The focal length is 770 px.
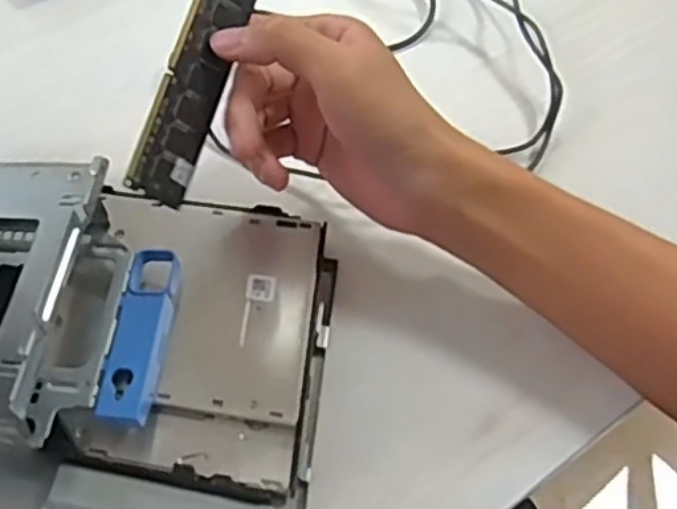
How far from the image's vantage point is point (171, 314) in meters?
0.352

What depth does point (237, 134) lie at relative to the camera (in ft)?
1.068

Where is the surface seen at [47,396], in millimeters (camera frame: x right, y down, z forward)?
(-124, 61, 324)

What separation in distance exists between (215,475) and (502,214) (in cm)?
16.6

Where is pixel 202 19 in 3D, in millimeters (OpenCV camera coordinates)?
(-61, -106, 333)

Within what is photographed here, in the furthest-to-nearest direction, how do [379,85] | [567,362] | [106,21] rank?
[106,21]
[567,362]
[379,85]

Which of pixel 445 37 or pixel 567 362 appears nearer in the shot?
pixel 567 362

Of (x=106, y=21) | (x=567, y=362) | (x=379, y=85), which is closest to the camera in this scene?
(x=379, y=85)

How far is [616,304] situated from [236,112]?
181 mm

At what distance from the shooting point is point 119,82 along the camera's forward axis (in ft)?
1.524

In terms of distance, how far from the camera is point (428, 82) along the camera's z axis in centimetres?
48.8

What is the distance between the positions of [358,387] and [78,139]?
218 mm

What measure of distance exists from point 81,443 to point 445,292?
18.6cm

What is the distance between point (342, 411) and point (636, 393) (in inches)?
5.08

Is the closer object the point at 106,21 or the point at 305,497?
the point at 305,497

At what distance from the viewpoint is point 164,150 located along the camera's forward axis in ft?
1.073

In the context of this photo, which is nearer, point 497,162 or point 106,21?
point 497,162

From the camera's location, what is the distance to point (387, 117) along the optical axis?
13.21 inches

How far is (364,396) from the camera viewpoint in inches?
14.53

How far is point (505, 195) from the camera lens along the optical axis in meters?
0.351

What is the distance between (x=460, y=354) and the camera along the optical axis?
1.269 feet

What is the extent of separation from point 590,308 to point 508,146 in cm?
12.9

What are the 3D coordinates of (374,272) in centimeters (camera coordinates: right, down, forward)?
(1.6, 0.8, 40.1)
